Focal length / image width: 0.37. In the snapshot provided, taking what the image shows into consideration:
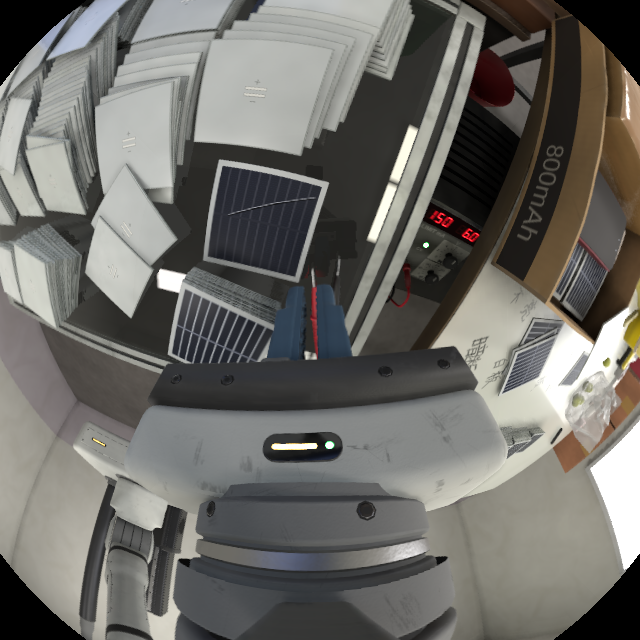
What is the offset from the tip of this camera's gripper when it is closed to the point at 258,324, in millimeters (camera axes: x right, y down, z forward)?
(-38, 18, 4)

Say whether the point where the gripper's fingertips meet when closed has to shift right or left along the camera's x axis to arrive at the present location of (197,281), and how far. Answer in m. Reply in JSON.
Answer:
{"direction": "left", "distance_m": 0.083}

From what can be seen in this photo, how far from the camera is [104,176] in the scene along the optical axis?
111mm

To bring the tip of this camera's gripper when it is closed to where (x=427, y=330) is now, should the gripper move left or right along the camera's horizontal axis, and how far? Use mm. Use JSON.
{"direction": "right", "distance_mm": 103}

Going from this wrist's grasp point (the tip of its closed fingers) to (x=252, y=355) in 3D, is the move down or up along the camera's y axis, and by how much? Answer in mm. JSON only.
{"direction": "down", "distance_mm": 43}

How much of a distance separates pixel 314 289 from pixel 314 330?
0.038m

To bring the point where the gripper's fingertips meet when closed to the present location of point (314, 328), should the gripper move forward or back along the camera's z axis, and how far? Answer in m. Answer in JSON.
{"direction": "forward", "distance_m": 0.039}

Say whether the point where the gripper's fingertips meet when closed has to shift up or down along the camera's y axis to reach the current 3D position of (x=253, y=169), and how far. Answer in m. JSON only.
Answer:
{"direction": "up", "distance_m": 0.088}

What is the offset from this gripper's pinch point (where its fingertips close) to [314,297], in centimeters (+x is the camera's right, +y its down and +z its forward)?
(0.2, -0.3, 2.2)

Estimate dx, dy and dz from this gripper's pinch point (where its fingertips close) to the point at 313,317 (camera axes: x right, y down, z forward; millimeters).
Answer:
(1, 13, 32)

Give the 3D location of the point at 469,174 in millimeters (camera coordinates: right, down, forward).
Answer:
(157, -153, 183)

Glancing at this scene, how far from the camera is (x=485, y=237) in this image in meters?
0.149

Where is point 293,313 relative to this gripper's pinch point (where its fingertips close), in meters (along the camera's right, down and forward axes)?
(-0.008, 0.011, -0.036)

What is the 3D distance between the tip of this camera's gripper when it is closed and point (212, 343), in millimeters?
87

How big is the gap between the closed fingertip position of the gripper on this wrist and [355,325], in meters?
0.067

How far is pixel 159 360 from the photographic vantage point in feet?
0.760

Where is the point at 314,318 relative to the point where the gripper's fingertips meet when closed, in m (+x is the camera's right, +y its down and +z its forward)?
(0.002, 0.014, 0.032)

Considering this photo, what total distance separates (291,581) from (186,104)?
21.7 cm

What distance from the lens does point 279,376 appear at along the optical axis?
7.2 centimetres
